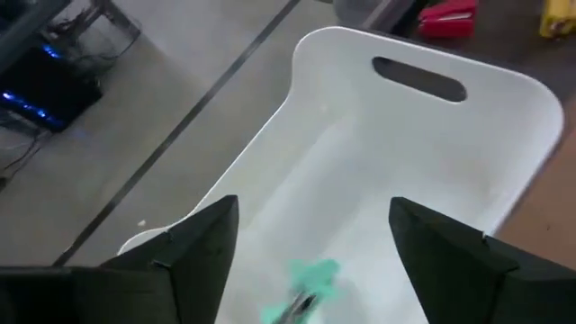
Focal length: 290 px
**Toward the small green staple remover located at <306, 283>: must the white bin located at <423, 154> shift left or right in the frame?**
left

**As seen in the frame, should the white bin located at <423, 154> be carried up or down to reach the small green staple remover located at <306, 283>?**
down

